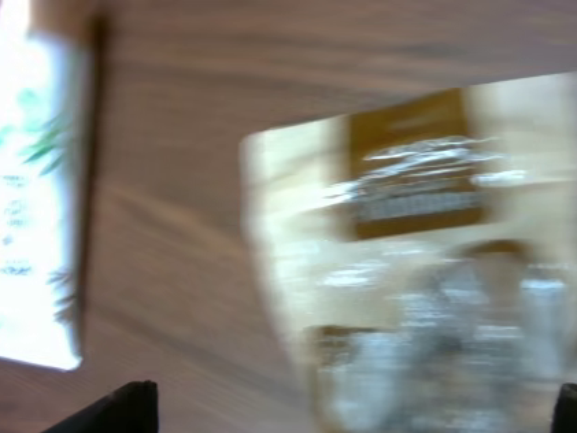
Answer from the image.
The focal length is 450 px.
Which way should the end effector shift to line up with the long packet located at x=11, y=315, left or right? Answer: left
Along the approach vector, what's the offset from the TCP to the long packet located at x=11, y=315? Answer in m. Answer: 0.139
